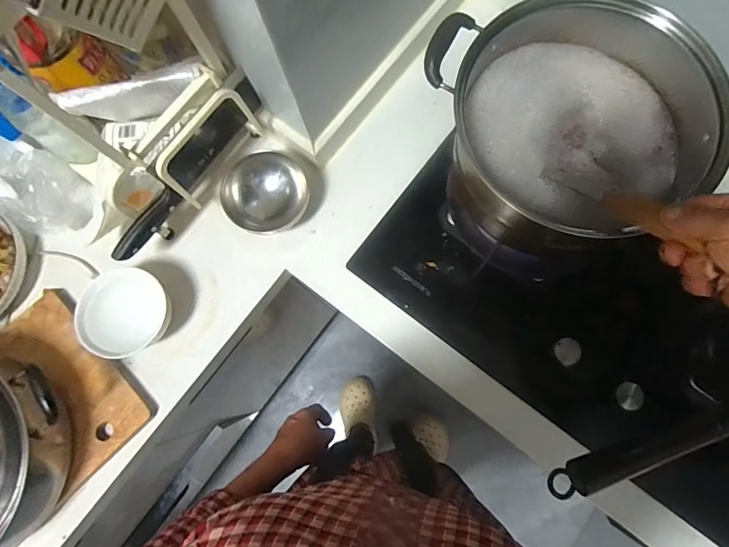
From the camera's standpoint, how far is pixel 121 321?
0.610m

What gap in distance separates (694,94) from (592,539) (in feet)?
3.634

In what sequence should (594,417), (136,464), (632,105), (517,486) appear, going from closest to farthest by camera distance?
(632,105), (594,417), (136,464), (517,486)

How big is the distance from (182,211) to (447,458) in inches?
38.89

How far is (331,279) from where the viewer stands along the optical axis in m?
0.638

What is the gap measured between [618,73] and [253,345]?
1.105 meters

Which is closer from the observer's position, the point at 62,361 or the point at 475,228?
the point at 475,228

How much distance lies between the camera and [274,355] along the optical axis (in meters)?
1.309

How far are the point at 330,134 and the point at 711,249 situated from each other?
1.651ft

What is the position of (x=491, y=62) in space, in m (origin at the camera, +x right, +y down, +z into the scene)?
(0.147, -0.244, 0.479)

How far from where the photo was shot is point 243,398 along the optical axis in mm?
1274

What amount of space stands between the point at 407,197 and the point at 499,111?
193mm

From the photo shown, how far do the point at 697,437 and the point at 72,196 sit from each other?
2.928ft

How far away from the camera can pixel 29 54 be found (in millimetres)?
557

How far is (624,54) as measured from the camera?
1.567 ft

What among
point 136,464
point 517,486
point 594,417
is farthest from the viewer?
point 517,486

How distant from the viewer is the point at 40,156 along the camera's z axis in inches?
26.60

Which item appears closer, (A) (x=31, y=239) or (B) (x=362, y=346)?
(A) (x=31, y=239)

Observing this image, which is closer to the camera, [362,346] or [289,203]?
[289,203]

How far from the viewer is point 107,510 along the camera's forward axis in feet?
2.860

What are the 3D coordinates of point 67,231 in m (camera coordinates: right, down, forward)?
(-0.464, -0.067, 0.690)

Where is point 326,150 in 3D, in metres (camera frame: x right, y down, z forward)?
(-0.058, -0.191, 0.655)

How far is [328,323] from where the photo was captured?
134.8 cm
